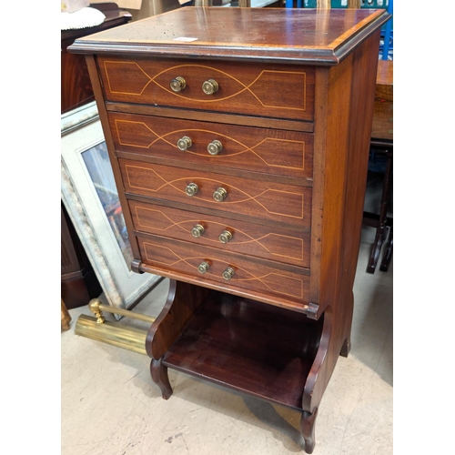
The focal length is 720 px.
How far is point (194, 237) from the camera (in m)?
1.579
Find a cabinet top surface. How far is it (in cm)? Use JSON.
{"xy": [241, 34], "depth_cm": 141.5}
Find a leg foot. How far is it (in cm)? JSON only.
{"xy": [161, 377], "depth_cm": 184.3}
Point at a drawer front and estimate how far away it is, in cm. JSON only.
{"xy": [228, 80], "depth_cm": 135.5}
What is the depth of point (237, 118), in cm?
137.9
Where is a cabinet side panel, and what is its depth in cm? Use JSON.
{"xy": [340, 197], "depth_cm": 151.1}
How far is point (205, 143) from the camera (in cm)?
144.4
